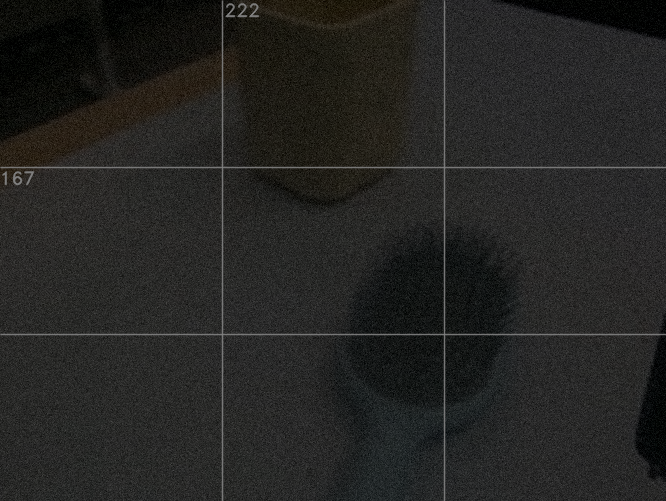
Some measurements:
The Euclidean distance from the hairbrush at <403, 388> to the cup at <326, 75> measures 17.5 cm.
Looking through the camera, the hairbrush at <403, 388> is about 27.5 cm away.
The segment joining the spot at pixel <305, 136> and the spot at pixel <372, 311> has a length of 12.8 cm.
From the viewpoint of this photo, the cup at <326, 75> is 36.1 cm away.
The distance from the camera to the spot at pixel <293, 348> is 32.2 cm.
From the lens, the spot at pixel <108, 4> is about 231.6 cm away.
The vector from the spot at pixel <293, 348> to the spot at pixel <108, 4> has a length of 232.3 cm.
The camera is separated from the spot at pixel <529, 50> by 60.9 cm.
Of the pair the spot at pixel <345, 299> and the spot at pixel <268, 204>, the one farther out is the spot at pixel <268, 204>.
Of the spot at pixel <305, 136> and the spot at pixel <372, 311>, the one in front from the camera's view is the spot at pixel <372, 311>.
